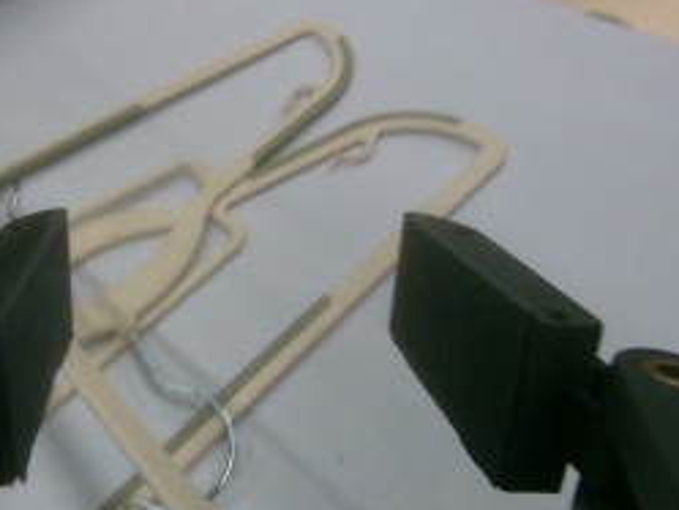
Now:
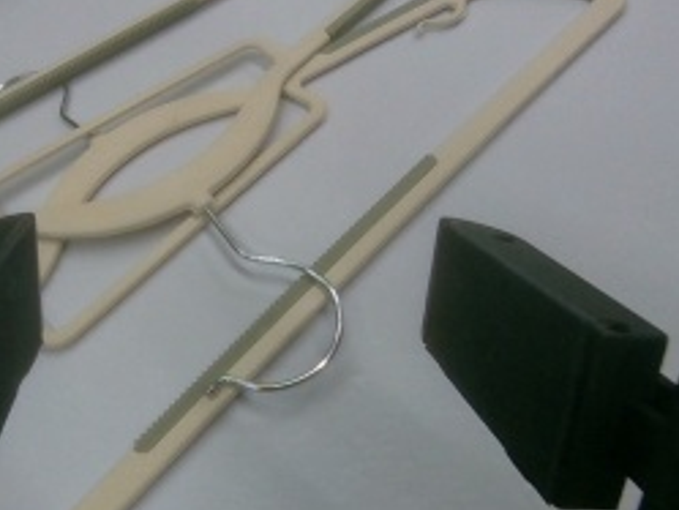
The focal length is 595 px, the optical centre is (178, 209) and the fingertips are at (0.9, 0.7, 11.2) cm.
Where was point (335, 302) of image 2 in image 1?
[230, 434]
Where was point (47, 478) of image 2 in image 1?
out of view
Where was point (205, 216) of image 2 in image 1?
[129, 339]
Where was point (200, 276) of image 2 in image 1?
[119, 398]
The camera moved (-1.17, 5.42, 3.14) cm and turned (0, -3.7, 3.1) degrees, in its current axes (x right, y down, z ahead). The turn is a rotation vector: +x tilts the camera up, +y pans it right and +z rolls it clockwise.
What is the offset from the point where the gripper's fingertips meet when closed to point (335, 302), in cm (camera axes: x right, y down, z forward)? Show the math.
Same point in image 1: (230, 434)
Lens distortion: small
Without the rotation = (230, 434) rotated by (0, 3.7, -3.1) degrees = (281, 432)
Shift in y = 432 - 302 = 130 px
Pixels from centre = 432 - 209 = 223 px
Depth = (focal length · move down - pixels from centre · move ahead) / shift = (595 · 5.42 - 223 · 3.14) / 130 = (3224.9 - 700.22) / 130 = 2524.68 / 130 = 19.4 cm
Right of the camera = (x - centre x) · depth / focal length = (335 - 178) · 19.4 / 595 = 5.1 cm
Down from the camera = (y - centre y) · depth / focal length = (302 - 209) · 19.4 / 595 = 3.0 cm
From the fingertips = (right, down, depth) - fingertips = (5.1, 3.0, 19.4) - (0.9, 0.7, 11.2) = (4.2, 2.3, 8.2) cm
Between the fingers? no
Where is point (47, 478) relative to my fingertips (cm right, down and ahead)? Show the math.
Same point in image 1: out of view, so can't triangulate
Estimated depth ≈ 18.4 cm
Right of the camera = (x - centre x) · depth / focal length = (47 - 178) · 18.4 / 595 = -4.1 cm
Down from the camera = (y - centre y) · depth / focal length = (478 - 209) · 18.4 / 595 = 8.3 cm
From the fingertips = (right, down, depth) - fingertips = (-4.1, 8.3, 18.4) - (0.9, 0.7, 11.2) = (-5.0, 7.6, 7.2) cm
Between the fingers? no
